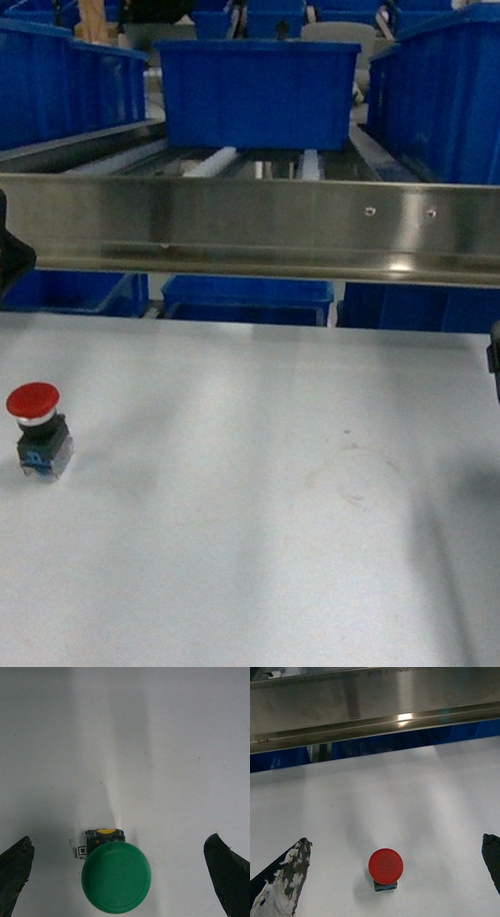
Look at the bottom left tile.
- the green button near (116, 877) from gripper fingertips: 0.021 m.
